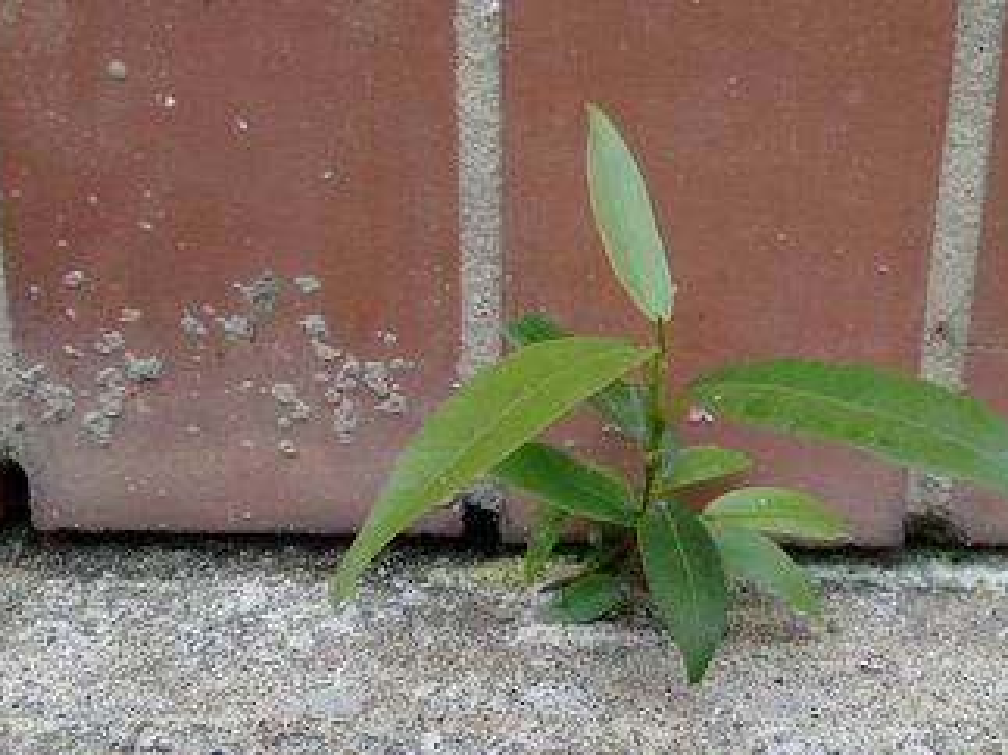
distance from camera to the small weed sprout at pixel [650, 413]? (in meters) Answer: 0.347
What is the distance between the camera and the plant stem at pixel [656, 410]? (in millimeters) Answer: 346
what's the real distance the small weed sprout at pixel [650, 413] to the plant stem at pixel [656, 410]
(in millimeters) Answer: 1
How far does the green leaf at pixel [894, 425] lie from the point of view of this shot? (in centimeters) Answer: 31.2
